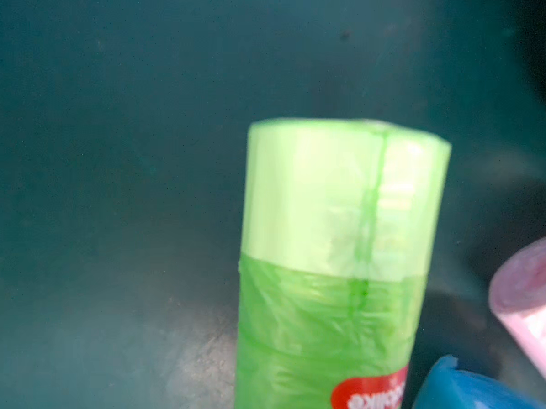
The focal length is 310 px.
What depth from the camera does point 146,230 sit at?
136 millimetres

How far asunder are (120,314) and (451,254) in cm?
14.4

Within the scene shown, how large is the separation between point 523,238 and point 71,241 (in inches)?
7.44

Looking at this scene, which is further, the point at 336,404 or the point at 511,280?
the point at 511,280

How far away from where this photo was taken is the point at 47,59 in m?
0.14

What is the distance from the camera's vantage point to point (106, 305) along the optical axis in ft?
0.46

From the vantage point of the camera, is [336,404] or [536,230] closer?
[336,404]

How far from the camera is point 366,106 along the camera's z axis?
0.12 meters

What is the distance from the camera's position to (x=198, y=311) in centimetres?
13.3

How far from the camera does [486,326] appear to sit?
11.6 centimetres

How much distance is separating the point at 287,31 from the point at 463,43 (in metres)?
0.07

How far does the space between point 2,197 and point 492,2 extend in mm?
210

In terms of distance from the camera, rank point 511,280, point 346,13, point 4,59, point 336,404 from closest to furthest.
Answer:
point 336,404 < point 511,280 < point 346,13 < point 4,59

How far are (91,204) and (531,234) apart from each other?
7.19 inches

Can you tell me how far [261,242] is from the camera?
0.06 metres

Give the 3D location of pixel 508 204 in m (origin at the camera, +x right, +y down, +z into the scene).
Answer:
(0.095, 0.000, 0.114)

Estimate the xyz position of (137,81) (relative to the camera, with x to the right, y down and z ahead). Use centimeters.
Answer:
(-5.3, -4.5, 13.6)

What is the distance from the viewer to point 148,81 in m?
0.14

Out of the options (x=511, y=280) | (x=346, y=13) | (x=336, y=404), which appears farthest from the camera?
(x=346, y=13)

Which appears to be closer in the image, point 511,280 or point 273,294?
point 273,294

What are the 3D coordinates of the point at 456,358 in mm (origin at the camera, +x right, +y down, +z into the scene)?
(78, 61, 116)

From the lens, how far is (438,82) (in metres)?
0.12
